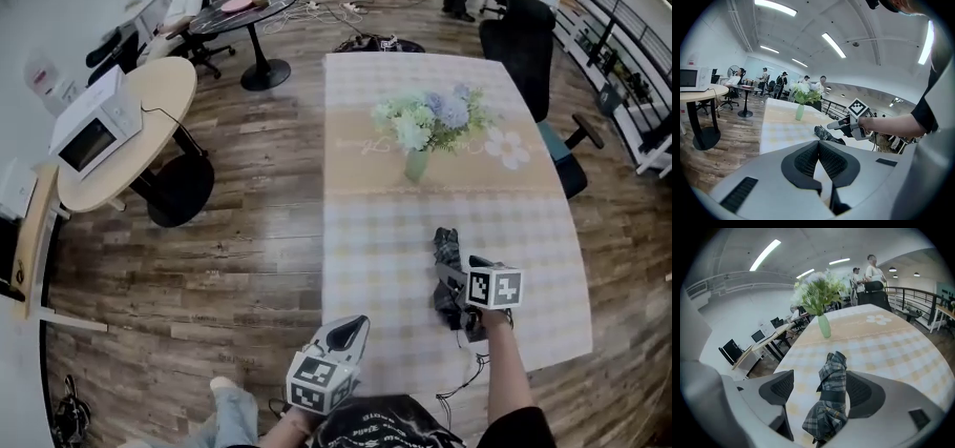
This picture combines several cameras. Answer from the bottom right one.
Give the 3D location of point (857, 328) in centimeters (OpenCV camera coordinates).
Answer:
(27.2, -7.3, 40.1)

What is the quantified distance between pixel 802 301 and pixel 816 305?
0.071 meters

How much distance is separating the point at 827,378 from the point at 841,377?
0.037m

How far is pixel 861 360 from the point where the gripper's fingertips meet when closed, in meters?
0.215

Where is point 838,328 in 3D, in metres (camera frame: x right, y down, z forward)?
(0.160, -0.078, 0.483)

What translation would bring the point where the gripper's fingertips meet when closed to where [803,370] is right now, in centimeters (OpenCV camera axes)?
(-6.1, 9.6, 17.4)

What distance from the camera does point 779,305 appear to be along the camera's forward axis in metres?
3.435

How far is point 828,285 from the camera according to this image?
223 mm

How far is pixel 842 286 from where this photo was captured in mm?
237

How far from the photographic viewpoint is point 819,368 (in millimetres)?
263

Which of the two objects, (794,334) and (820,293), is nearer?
(820,293)

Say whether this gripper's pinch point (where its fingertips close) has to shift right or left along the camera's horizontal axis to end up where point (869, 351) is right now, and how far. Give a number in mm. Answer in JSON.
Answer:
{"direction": "right", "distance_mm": 232}

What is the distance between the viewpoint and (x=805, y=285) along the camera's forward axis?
234mm

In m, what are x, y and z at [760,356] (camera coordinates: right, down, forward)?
(-2.292, 0.722, 2.007)

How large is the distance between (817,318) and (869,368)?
32.45 inches

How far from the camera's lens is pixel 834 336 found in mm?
419

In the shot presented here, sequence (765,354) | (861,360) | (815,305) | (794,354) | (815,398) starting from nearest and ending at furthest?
(815,398) → (861,360) → (815,305) → (794,354) → (765,354)

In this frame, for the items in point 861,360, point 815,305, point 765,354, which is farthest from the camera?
point 765,354

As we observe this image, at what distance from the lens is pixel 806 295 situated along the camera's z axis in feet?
0.823

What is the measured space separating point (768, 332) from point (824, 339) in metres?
1.143

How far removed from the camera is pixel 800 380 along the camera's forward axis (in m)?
0.240

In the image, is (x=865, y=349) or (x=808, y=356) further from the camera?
(x=808, y=356)

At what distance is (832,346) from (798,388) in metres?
0.256

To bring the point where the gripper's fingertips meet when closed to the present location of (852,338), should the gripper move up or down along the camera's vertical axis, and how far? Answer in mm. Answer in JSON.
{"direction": "up", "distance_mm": 50}

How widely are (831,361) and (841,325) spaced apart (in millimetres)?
395

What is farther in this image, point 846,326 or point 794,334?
point 794,334

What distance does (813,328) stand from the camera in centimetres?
65.1
